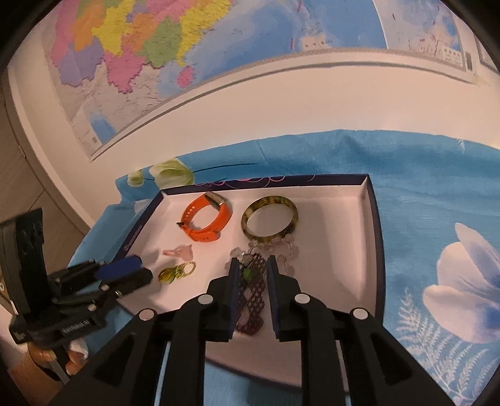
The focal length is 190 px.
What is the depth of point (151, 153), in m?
0.363
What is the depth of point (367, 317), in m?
0.061
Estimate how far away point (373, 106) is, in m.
0.175
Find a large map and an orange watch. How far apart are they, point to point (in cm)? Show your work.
Large map: at (137, 73), depth ≈ 21.9 cm
Orange watch: at (211, 233), depth ≈ 20.4 cm
Gap across the image ≈ 30.7 cm
Depth gap = 21.9 − 20.4 = 1.5 cm
Distance = √(gap across the image² + depth gap²) = √(30.7² + 1.5²) = 30.7 cm
